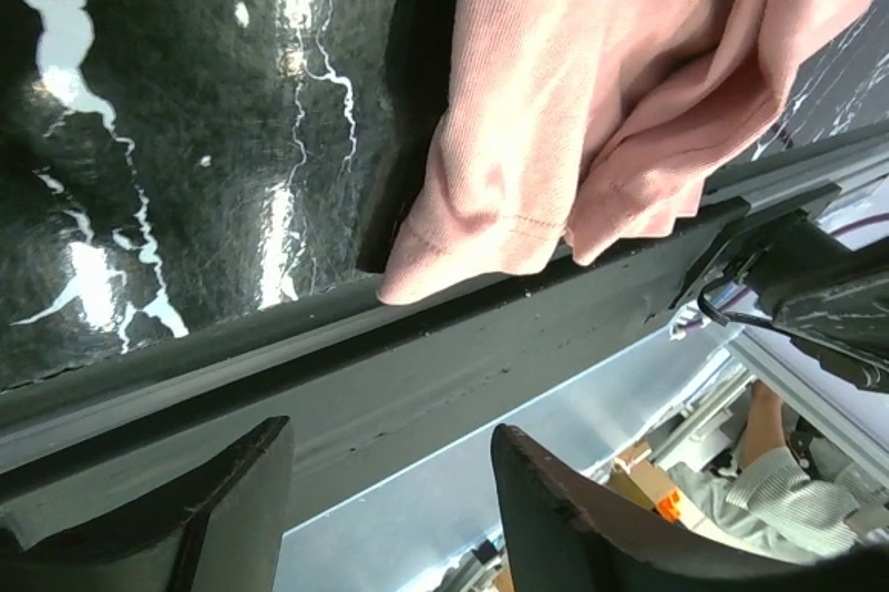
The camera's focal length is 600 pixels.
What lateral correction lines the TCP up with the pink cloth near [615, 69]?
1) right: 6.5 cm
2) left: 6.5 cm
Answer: 1
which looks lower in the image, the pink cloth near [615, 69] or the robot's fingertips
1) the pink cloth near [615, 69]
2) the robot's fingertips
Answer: 2
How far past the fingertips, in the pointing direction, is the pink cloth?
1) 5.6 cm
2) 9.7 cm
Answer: 2
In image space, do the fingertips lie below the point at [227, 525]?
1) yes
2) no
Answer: 2
